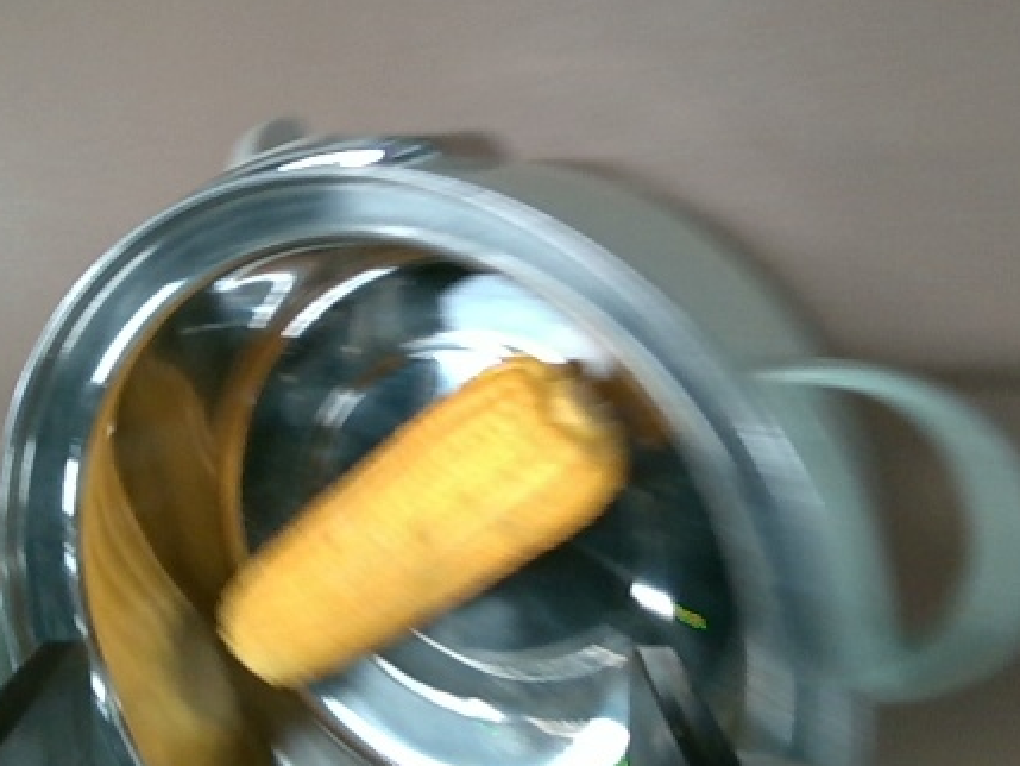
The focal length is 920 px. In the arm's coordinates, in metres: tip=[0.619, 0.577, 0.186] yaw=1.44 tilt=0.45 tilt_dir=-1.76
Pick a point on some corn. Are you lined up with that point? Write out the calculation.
Corn: at (510, 462)
Going straight down, the gripper lands at: (524, 537)
Gap right in the picture ≈ -0.003 m
Gap up in the picture ≈ 0.021 m
Picture right, in the arm's axes = (cos(yaw), sin(yaw)) = (cos(1.44), sin(1.44)) = (0.130, 0.991)
Picture up, in the arm's axes = (-sin(yaw), cos(yaw)) = (-0.991, 0.130)
Move = gap right · picture right + gap up · picture up = -0.003 · (0.130, 0.991) + 0.021 · (-0.991, 0.130) = (-0.021, 0.000) m
Target = tip + move = (0.619, 0.577) + (-0.021, 0.000) = (0.598, 0.577) m
Distance to move = √((-0.021)² + 0.000²) = 0.021 m
Lined up (within 0.02 m)? 0.021 ≥ 0.02, so no
